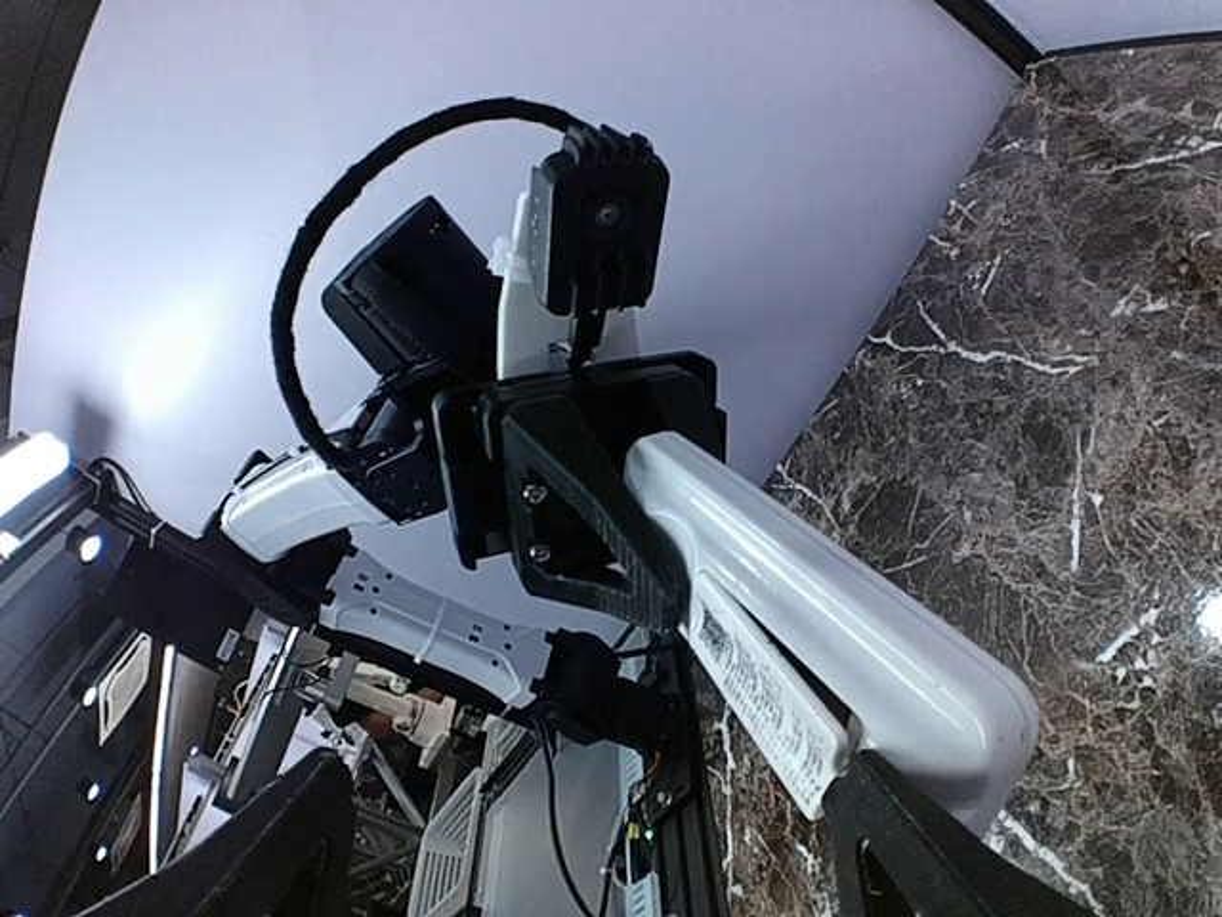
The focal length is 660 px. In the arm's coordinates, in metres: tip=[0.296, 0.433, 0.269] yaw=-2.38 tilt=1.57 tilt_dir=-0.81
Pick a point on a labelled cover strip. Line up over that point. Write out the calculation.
Labelled cover strip: pixel (764, 711)
Where the gripper would land: (1167, 889)
Gap right in the picture ≈ 0.009 m, ignoring height (the point only appears left of the landing spot because of the viewpoint)
Gap up in the picture ≈ 0.025 m
Picture right, in the arm's axes = (cos(yaw), sin(yaw)) = (cos(-2.38), sin(-2.38)) = (-0.724, -0.690)
Picture up, in the arm's axes = (-sin(yaw), cos(yaw)) = (0.690, -0.724)
Move = gap right × picture right + gap up × picture up = 0.009 × (-0.724, -0.690) + 0.025 × (0.690, -0.724) = (0.011, -0.024) m
New position = tip + move = (0.296, 0.433) + (0.011, -0.024) = (0.307, 0.409) m
Distance to move = √(0.011² + (-0.024)²) = 0.026 m
Lined up before the move (within 0.02 m)? 0.026 ≥ 0.02, so no
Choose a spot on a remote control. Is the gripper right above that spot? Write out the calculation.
Remote control: pixel (841, 602)
Where the gripper would land: (1167, 889)
Gap right in the picture ≈ 0.038 m, ignoring height (the point only appears left of the landing spot because of the viewpoint)
Gap up in the picture ≈ 0.022 m
Picture right, in the arm's axes = (cos(yaw), sin(yaw)) = (cos(-2.38), sin(-2.38)) = (-0.724, -0.690)
Picture up, in the arm's axes = (-sin(yaw), cos(yaw)) = (0.690, -0.724)
Move = gap right × picture right + gap up × picture up = 0.038 × (-0.724, -0.690) + 0.022 × (0.690, -0.724) = (-0.012, -0.042) m
New position = tip + move = (0.296, 0.433) + (-0.012, -0.042) = (0.284, 0.391) m
Distance to move = √((-0.012)² + (-0.042)²) = 0.044 m
Lined up (within 0.02 m)? 0.044 ≥ 0.02, so no
